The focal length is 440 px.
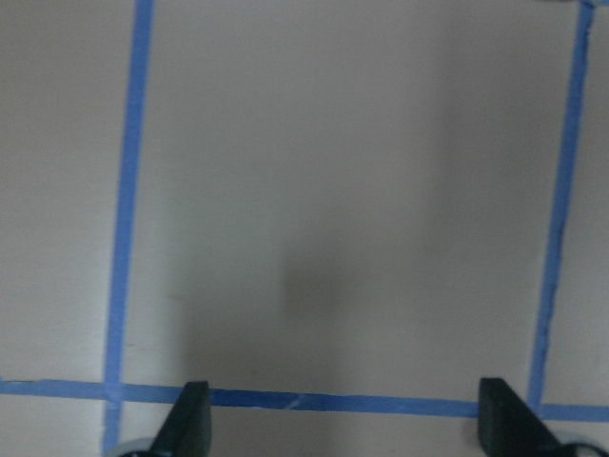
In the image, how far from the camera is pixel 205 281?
236mm

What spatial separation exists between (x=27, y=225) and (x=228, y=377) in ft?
0.44

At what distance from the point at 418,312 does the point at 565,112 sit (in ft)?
0.44

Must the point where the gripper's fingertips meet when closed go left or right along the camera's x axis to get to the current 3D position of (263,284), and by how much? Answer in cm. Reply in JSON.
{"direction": "left", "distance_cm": 3.6}

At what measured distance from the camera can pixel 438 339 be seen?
0.24 metres

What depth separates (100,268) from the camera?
0.23 metres

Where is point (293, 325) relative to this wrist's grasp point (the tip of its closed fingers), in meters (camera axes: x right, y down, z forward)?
(-0.020, -0.006, 0.078)

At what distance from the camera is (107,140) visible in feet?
0.75

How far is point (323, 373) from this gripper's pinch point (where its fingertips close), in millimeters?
83

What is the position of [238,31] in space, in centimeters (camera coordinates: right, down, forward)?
(-3.6, -10.3, 22.9)

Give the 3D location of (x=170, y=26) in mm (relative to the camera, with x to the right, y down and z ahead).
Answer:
(-70, -106, 228)

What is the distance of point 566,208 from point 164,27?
0.772 ft

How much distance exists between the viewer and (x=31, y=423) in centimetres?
23.7

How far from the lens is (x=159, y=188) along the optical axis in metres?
0.23

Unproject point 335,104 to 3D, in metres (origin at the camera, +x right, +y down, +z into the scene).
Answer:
(0.015, -0.067, 0.233)

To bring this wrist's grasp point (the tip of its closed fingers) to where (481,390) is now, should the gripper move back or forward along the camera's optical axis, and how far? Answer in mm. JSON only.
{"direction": "back", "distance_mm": 20}

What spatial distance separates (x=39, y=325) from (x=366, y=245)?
17.9 cm

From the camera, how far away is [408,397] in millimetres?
243

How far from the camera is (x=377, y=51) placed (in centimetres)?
23.3

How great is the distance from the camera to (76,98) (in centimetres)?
22.8

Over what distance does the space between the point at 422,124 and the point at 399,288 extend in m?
0.09

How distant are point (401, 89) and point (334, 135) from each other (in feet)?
0.14
